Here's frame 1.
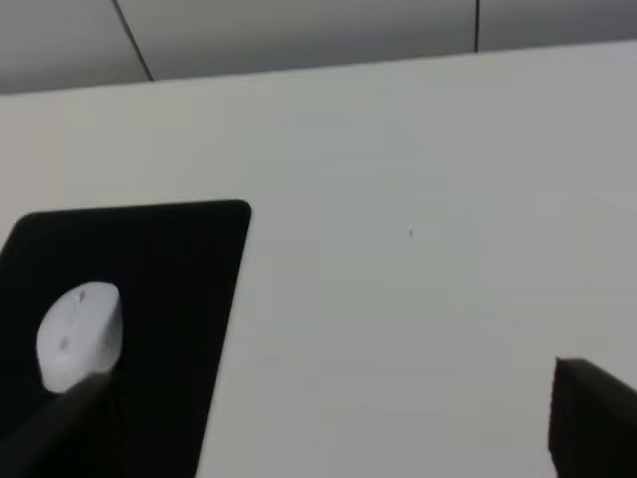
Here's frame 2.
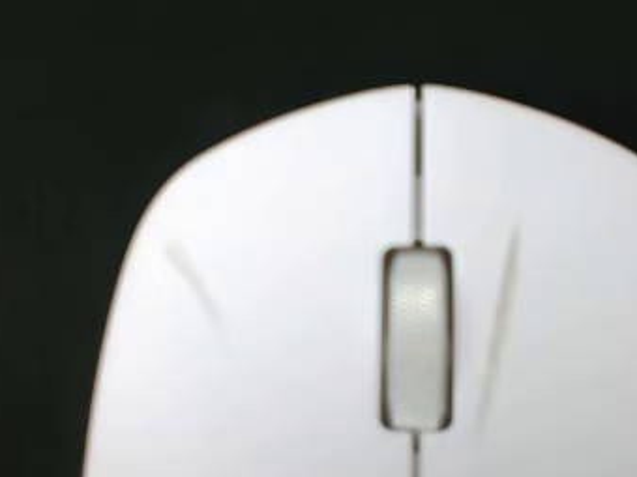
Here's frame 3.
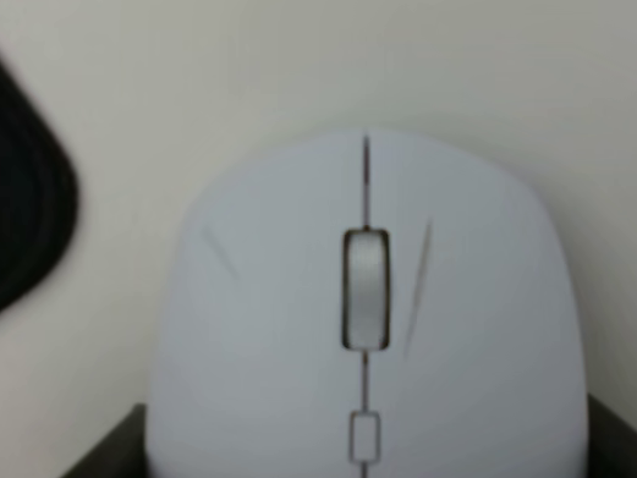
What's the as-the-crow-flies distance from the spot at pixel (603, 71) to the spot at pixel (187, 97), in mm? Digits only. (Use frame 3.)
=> 63
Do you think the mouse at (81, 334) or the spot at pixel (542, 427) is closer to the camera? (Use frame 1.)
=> spot at pixel (542, 427)
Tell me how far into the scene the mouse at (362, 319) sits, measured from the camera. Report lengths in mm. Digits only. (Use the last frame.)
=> 92
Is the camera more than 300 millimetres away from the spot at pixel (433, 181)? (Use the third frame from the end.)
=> yes
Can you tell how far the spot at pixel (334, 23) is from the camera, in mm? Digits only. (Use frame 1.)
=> 718
